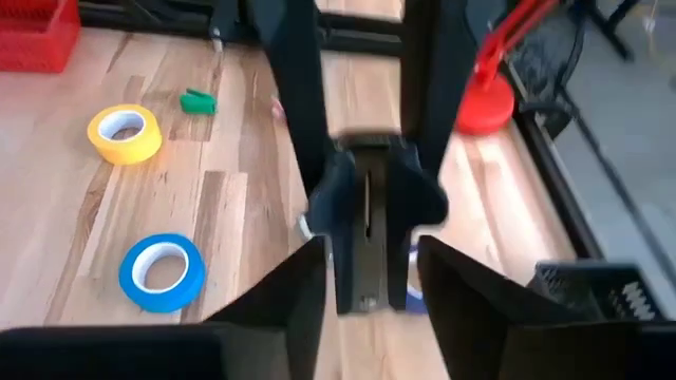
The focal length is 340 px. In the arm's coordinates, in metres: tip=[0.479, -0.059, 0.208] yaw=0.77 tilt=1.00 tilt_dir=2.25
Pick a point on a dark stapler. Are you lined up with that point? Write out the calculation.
Dark stapler: at (368, 245)
Spot straight below the gripper: (378, 247)
Error right in the picture: about -0.007 m
Error up in the picture: about -0.007 m
Picture right, in the arm's axes = (cos(yaw), sin(yaw)) = (cos(0.77), sin(0.77)) = (0.718, 0.696)
Picture up, in the arm's axes = (-sin(yaw), cos(yaw)) = (-0.696, 0.718)
Move = error right * picture right + error up * picture up = -0.007 * (0.718, 0.696) + (-0.007) * (-0.696, 0.718) = (0.000, -0.010) m
Goal = tip + move = (0.479, -0.059) + (0.000, -0.010) = (0.479, -0.069) m
Distance to move = sqrt(0.000^2 + (-0.010)^2) = 0.010 m
Lined up (within 0.02 m)? 0.010 < 0.02, so yes
